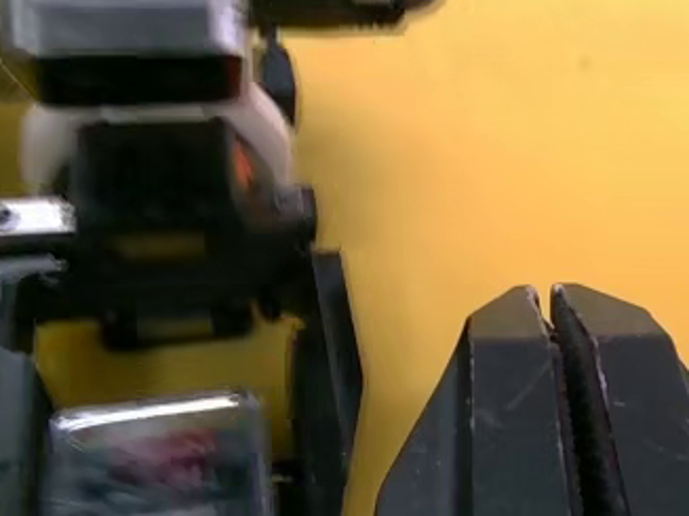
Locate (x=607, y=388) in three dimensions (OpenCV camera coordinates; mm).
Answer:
(23, 11, 69)

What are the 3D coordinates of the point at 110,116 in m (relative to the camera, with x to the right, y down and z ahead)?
(-0.052, -0.032, 0.195)

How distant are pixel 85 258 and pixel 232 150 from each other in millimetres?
40

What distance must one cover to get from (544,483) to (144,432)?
11.0 centimetres

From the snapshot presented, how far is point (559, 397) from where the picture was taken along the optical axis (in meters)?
0.068

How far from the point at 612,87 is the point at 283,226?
0.179 m

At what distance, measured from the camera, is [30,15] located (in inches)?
6.06

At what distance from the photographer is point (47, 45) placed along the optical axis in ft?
0.504

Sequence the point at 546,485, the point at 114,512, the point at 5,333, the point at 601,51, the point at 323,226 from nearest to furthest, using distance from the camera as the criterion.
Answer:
1. the point at 546,485
2. the point at 114,512
3. the point at 5,333
4. the point at 323,226
5. the point at 601,51

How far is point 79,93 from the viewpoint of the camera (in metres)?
0.163

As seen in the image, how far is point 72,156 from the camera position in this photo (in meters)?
0.197

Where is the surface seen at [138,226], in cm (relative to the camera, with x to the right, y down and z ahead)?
(-4.4, -0.7, 18.7)

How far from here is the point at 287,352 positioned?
0.217m

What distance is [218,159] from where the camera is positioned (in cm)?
19.3

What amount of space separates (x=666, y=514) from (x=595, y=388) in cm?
1.4

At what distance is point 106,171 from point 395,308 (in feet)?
0.265

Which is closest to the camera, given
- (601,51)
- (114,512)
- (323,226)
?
(114,512)

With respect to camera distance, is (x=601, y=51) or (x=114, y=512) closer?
(x=114, y=512)

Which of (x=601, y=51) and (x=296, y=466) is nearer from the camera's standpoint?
(x=296, y=466)

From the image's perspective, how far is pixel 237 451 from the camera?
0.516 ft

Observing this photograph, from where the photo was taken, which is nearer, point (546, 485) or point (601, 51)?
point (546, 485)

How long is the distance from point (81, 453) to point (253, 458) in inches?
1.17

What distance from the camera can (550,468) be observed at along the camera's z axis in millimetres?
62
